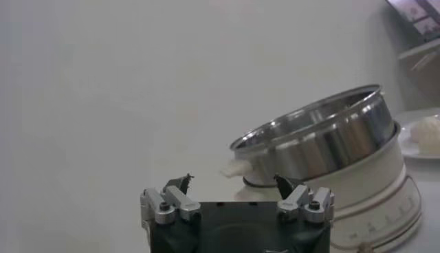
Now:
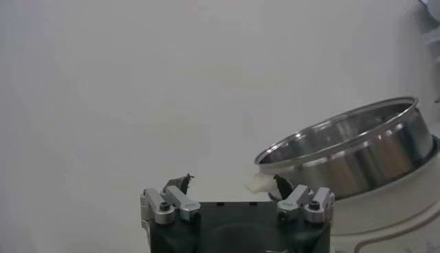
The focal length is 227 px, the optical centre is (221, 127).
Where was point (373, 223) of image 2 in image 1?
[340, 201]
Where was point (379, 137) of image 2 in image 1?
[347, 119]
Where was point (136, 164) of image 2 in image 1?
[109, 154]
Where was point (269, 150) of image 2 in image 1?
[244, 138]
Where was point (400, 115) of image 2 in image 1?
[365, 100]
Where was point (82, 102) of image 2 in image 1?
[48, 88]
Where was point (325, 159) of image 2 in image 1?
[297, 141]
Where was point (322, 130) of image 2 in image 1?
[296, 118]
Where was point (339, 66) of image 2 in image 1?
[314, 59]
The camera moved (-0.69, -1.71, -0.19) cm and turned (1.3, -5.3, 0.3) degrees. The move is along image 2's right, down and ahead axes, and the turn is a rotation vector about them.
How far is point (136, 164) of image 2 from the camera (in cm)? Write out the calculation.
Match in image 1: (109, 154)
Lens distortion: small
With the camera's turn undone = (109, 154) rotated by (-1.3, 5.3, -0.3) degrees = (134, 159)
Shift in y = 159 - 164 = -5 px, too small to triangulate
Depth ≈ 65.3 cm
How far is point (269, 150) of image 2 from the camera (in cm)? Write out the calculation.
Match in image 1: (244, 138)
Lens distortion: small
With the camera's turn undone = (244, 138) rotated by (-1.3, 5.3, -0.3) degrees = (266, 143)
Shift in y = 143 - 150 = -7 px, too small to triangulate
Depth ≈ 52.0 cm
